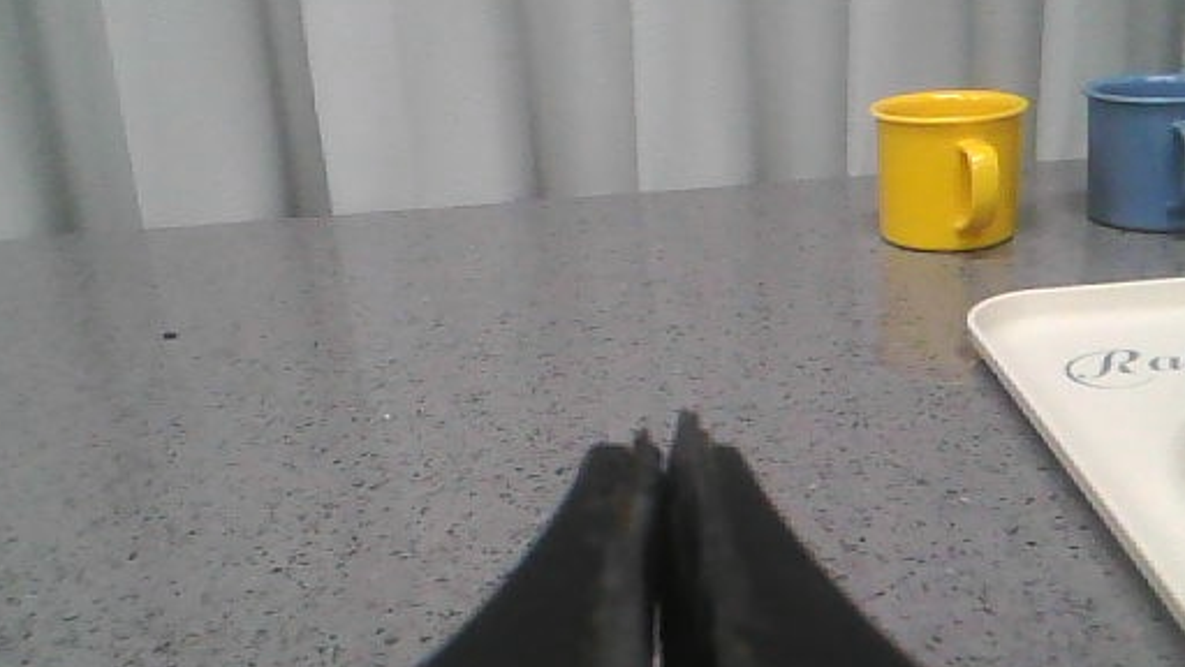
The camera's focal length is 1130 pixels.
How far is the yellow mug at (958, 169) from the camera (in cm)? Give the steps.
Physical size: about 6.6 cm
Opposite edges: (880, 169), (1019, 169)
Size in the image = 1019 - 880 = 139 px
Depth = focal length * physical size / size in the image = 1130 * 6.6 / 139 = 53.7 cm
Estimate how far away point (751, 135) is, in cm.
72.3
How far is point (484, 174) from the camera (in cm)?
71.9
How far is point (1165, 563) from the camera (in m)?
0.29
